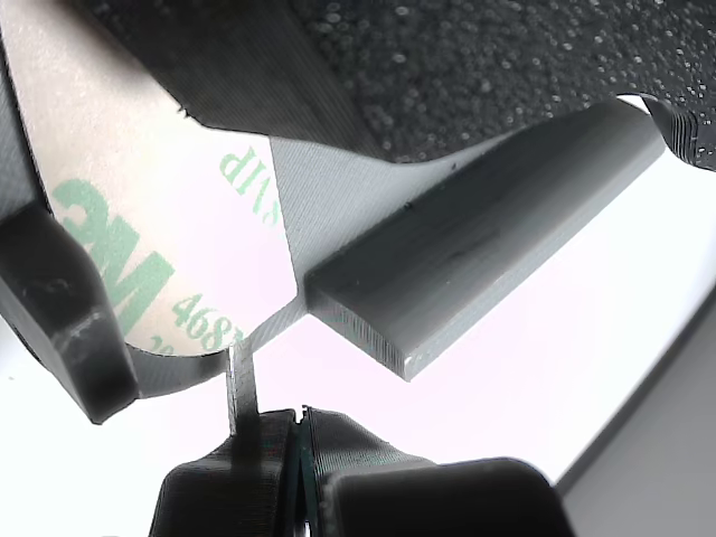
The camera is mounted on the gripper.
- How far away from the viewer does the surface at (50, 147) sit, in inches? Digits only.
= 3
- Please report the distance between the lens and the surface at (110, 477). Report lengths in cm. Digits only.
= 19
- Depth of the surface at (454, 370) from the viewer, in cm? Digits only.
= 32
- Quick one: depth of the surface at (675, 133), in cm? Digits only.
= 8
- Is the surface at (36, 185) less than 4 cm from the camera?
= nope
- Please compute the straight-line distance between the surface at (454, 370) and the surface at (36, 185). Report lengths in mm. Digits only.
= 255
